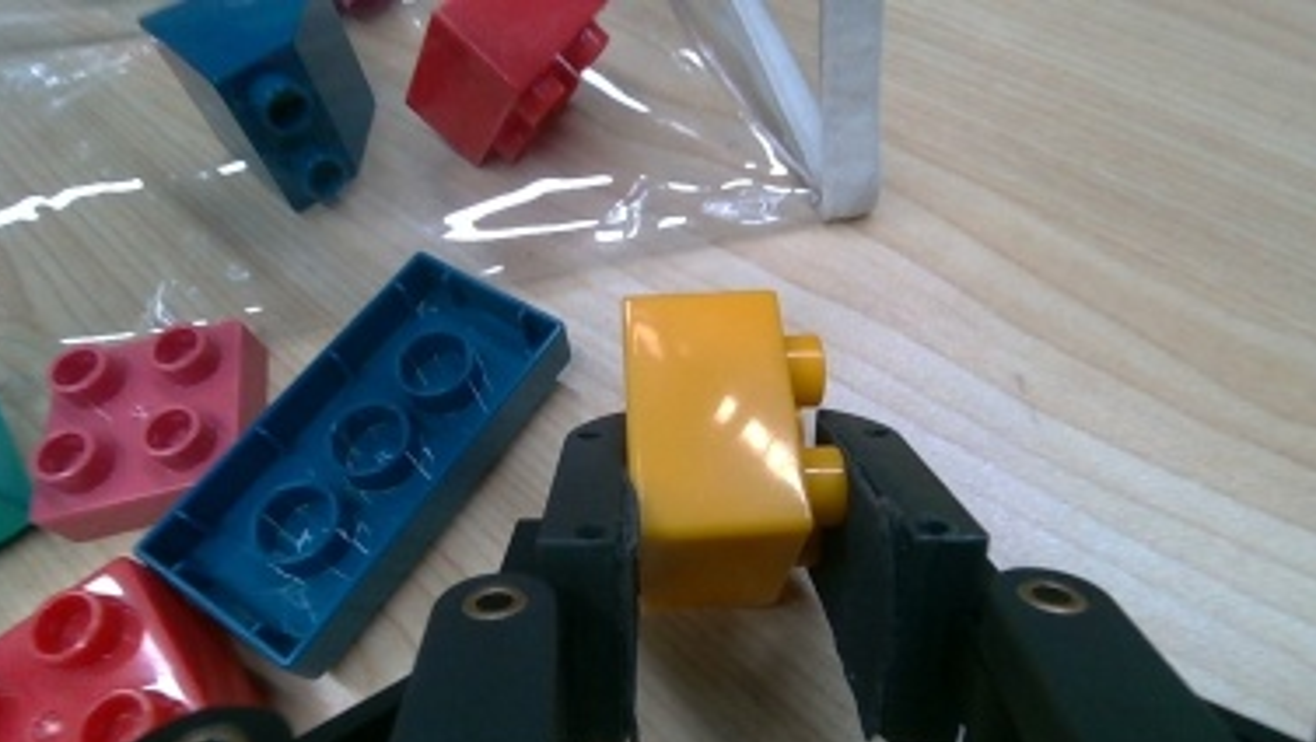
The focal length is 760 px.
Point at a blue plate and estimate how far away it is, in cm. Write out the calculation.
Location: (355, 477)
Endpoints: (221, 623), (498, 289)
Size in pixels = sqrt((498 - 221)**2 + (623 - 289)**2) = 434 px
Real size ~ 6.3 cm
Distance from the camera = focal length * real size / size in pixels = 760 * 6.3 / 434 = 11.0 cm
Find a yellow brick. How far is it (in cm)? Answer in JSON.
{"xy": [715, 442], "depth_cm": 8.2}
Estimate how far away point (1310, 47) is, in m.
0.167
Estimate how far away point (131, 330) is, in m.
0.143
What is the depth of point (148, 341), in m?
0.129
